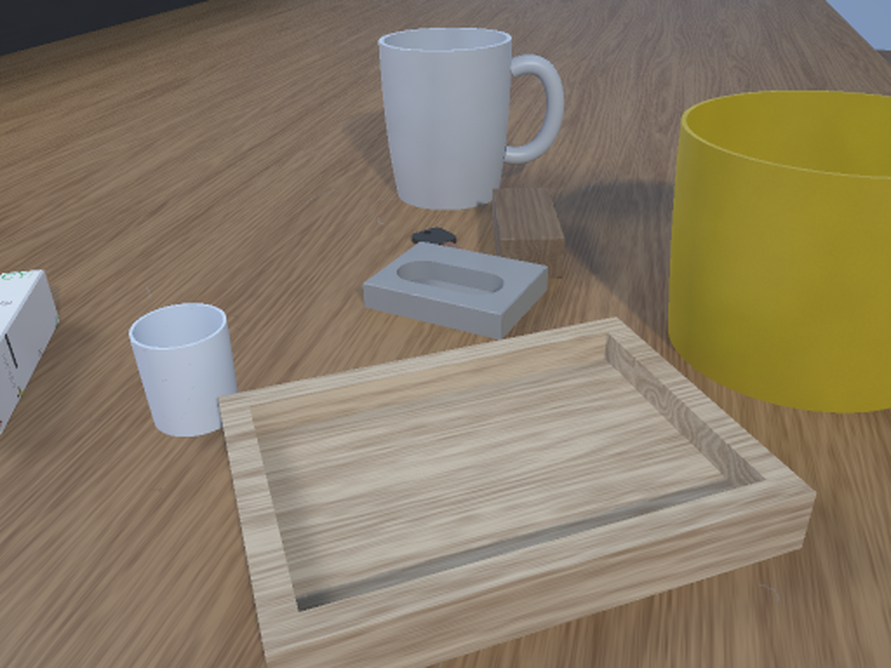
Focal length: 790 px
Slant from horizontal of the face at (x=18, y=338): 90 degrees
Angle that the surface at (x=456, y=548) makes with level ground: 0 degrees
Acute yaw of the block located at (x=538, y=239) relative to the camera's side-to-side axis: 90 degrees
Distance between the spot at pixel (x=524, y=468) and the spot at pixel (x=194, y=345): 11 cm
